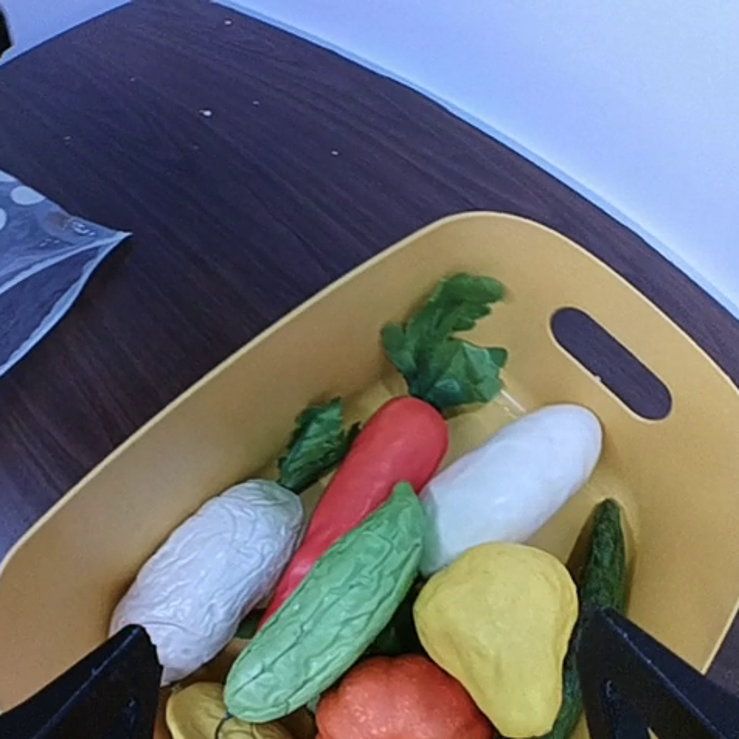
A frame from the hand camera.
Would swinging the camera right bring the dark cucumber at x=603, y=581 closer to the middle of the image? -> yes
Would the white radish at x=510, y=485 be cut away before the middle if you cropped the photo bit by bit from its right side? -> yes
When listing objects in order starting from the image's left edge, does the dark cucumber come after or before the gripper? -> after
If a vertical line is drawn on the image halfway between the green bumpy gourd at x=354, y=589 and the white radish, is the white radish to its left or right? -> right
